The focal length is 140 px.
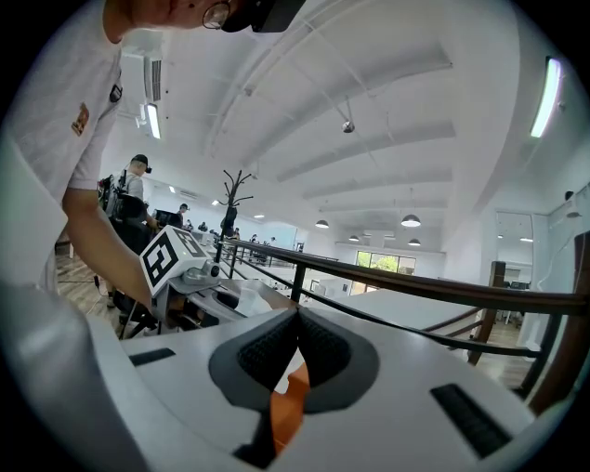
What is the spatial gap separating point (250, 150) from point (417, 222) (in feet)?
18.897

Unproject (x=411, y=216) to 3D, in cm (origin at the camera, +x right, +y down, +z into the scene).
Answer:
(338.8, -58.6, 338.3)

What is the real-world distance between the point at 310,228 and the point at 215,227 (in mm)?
4588

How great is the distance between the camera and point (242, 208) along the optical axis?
5.851m

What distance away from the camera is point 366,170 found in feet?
13.783

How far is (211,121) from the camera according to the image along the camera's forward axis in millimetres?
2891

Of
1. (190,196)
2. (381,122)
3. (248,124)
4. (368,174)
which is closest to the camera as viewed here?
(381,122)

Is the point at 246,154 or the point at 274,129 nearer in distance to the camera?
the point at 274,129

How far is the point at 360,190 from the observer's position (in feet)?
16.867

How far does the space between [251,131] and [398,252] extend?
26.449 ft

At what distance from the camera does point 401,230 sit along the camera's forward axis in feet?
20.892

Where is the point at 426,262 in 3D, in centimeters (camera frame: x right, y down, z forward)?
(659.8, 134.0, 546.9)

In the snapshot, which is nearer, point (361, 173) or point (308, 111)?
point (308, 111)

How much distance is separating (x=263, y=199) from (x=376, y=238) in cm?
583.0

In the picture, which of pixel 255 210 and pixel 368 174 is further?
pixel 255 210

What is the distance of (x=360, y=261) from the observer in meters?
6.745

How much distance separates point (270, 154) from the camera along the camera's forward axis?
4.568 m

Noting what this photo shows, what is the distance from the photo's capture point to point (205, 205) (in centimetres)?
597.3

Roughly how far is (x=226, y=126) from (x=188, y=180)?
345.2cm

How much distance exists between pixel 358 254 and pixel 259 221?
17.176ft

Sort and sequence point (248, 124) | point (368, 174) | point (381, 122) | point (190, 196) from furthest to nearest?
1. point (190, 196)
2. point (368, 174)
3. point (248, 124)
4. point (381, 122)

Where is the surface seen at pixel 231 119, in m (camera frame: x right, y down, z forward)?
(-1.653, -3.035, 2.859)

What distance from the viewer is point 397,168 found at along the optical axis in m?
3.605
